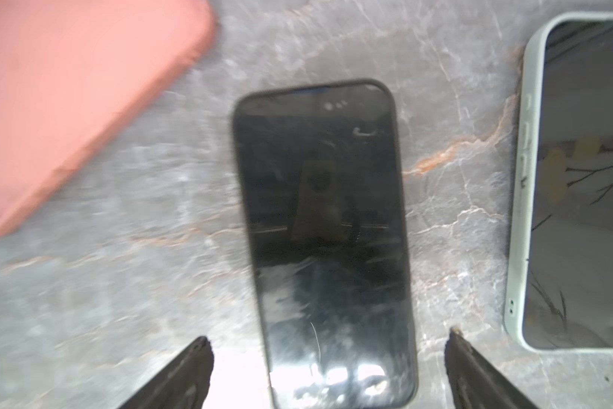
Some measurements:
pointing line of jaws within 4 cm of the dark phone at (x=323, y=245)
Answer:
Yes.
I want to touch the cased phone at (x=594, y=187). How should I move, in my own frame (cm)?
Answer:
12.9 cm right, 4.1 cm up, 4.9 cm forward.
how far in front of the tool tip is the dark phone at (x=323, y=245), along the approach
Use cm.
Answer:
3.8 cm.
